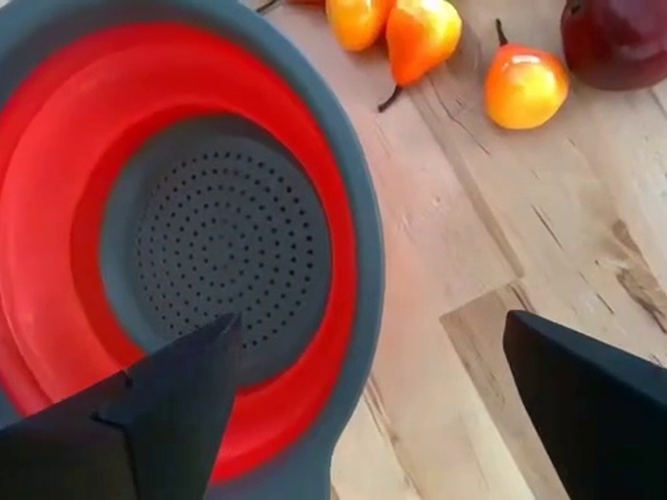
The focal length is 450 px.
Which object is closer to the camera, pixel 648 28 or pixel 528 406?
pixel 528 406

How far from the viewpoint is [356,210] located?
135mm

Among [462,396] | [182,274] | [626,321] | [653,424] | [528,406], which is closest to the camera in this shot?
[653,424]

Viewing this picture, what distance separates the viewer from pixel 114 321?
240 mm

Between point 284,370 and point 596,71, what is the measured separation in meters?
0.180

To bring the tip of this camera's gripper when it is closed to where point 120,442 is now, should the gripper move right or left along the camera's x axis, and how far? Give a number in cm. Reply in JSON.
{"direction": "left", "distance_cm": 3.9}

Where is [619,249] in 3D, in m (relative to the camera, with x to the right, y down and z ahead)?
(0.120, 0.000, 0.186)

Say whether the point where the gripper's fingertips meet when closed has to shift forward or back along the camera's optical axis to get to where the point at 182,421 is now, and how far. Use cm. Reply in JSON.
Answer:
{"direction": "back", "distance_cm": 3.5}

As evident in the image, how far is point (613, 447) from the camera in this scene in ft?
0.233

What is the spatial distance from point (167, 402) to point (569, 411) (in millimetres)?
70

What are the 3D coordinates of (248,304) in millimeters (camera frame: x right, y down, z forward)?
(-43, 28, 232)

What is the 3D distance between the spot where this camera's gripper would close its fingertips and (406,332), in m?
0.111

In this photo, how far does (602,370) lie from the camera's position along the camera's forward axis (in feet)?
0.240

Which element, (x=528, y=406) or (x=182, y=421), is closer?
(x=182, y=421)

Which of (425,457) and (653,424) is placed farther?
(425,457)

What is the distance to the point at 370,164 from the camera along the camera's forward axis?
8.52 inches

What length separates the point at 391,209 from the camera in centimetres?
21.5

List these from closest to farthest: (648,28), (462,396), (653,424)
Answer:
(653,424) → (648,28) → (462,396)

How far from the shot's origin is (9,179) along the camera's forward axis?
199 mm

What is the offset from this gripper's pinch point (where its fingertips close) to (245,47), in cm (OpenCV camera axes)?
(-4.2, -8.6, 4.1)

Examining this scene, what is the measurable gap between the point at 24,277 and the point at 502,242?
8.70 inches

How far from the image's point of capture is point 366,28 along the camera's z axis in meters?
0.191

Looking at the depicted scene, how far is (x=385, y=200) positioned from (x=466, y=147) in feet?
0.143

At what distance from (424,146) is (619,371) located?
152 mm

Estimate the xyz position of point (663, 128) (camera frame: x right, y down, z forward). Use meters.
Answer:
(0.134, -0.049, 0.179)

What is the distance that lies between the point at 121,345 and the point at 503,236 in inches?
7.79

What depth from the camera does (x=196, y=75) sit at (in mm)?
184
